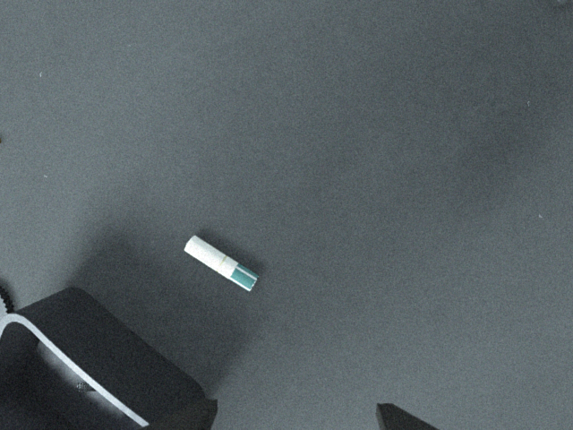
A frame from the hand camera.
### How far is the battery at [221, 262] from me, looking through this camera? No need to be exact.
I'd say 22 cm.

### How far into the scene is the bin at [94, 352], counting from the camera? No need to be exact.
19 cm, roughly.

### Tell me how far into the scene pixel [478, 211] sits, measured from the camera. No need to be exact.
Close to 22 cm.

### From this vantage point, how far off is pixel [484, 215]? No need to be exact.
22 cm, roughly.

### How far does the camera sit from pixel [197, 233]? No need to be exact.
It's 23 cm away.

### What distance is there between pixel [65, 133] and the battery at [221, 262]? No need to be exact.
13 cm

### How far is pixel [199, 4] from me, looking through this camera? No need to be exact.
22 cm.

